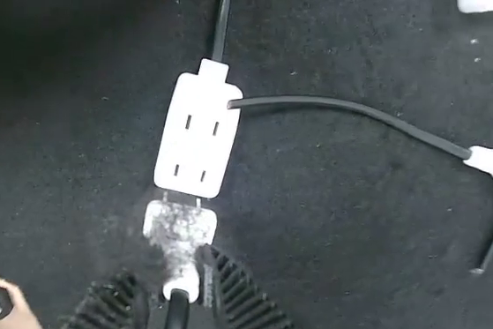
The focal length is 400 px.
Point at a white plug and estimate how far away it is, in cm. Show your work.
Position in the image: (480, 159)
Endpoints: (478, 168), (486, 148)
Apparent span = sqrt((486 - 478)^2 + (168 - 148)^2) = 22 px
Real span: about 1.0 cm
Distance from the camera = focal length * real span / apparent span = 400 * 1.0 / 22 = 18.2 cm
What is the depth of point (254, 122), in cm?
18.6
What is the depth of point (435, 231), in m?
0.215
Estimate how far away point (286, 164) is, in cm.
19.5
